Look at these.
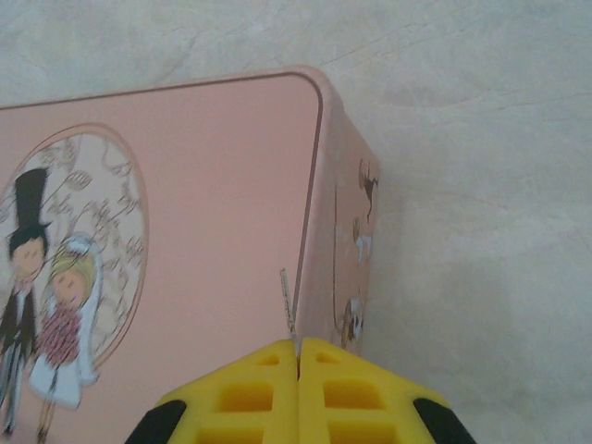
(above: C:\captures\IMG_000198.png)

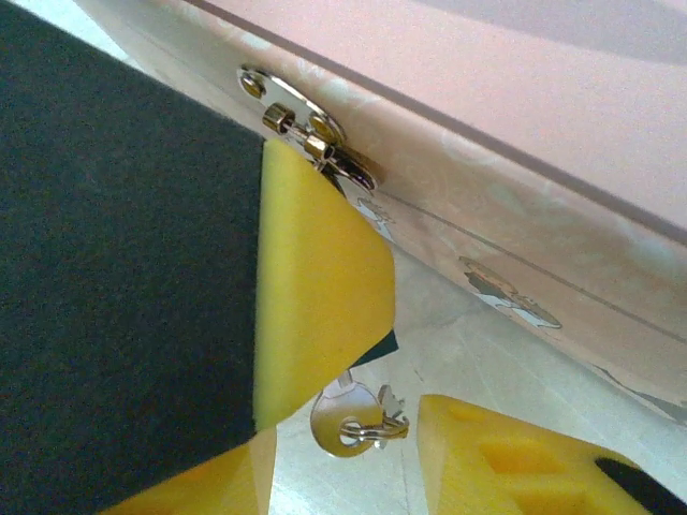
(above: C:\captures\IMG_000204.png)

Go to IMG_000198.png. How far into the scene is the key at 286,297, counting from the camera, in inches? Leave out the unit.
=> 4.4
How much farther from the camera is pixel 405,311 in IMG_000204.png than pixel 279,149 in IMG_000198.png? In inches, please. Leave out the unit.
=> 1.4
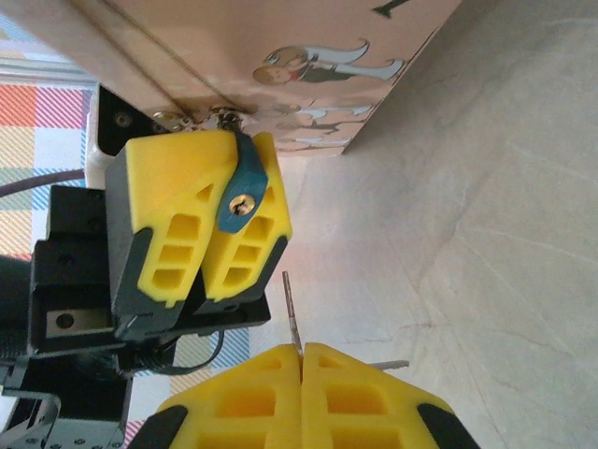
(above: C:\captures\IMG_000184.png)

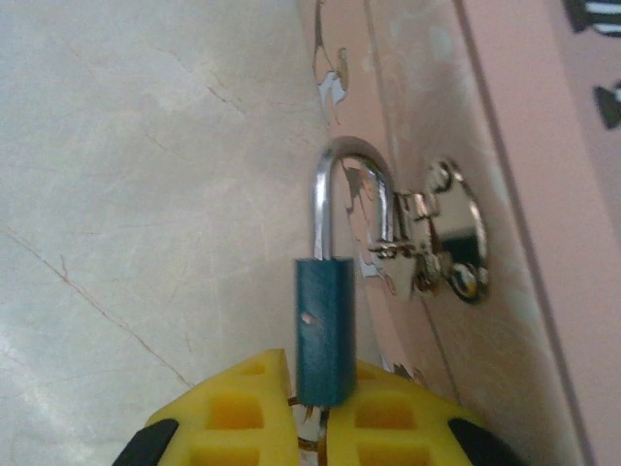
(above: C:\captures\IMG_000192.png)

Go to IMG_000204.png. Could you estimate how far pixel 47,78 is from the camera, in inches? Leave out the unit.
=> 1.7
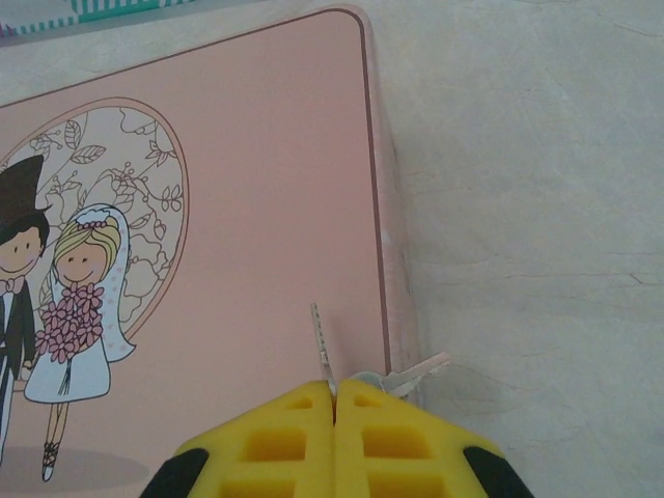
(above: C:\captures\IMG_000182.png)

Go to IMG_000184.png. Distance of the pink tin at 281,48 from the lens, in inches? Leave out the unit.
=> 3.5
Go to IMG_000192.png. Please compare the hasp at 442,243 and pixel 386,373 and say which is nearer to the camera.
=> hasp at 442,243
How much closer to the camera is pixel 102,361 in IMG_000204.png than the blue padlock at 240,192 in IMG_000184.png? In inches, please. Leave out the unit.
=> 2.7
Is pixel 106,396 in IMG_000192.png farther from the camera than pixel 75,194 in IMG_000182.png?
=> no
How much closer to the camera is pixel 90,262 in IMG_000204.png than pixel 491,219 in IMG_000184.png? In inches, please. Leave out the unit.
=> 3.1
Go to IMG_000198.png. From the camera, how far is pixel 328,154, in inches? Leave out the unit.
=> 4.6
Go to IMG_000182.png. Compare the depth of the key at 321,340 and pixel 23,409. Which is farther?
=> pixel 23,409
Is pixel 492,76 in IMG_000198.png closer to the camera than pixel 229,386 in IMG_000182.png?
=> no
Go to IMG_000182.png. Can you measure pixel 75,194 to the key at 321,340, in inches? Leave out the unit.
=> 4.4
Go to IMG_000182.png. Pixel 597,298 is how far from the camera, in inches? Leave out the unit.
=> 6.7
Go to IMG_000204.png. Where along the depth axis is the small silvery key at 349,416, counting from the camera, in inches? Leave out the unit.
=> 4.2
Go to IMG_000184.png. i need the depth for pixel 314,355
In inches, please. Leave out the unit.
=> 3.2
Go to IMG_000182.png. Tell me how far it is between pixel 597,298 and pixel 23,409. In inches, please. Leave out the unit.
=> 8.6
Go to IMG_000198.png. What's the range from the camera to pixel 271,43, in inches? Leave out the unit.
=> 9.3
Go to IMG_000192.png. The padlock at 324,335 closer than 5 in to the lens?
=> yes
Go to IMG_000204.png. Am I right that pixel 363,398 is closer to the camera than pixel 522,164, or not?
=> no
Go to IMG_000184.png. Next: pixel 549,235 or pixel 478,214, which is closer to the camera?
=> pixel 549,235
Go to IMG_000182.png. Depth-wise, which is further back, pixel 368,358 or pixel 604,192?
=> pixel 604,192
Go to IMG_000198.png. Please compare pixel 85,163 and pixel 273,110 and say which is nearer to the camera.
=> pixel 273,110
